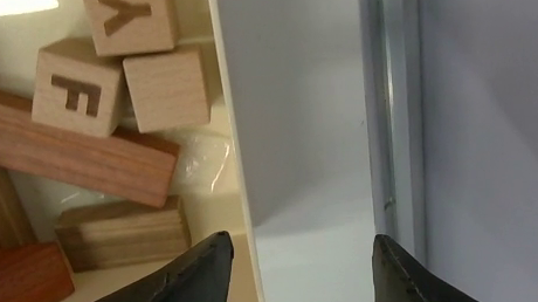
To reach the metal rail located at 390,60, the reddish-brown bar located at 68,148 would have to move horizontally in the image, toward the right.
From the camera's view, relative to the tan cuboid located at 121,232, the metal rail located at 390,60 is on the right.
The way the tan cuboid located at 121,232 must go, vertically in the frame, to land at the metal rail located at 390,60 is up.
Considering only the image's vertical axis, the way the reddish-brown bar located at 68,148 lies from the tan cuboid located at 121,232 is up.
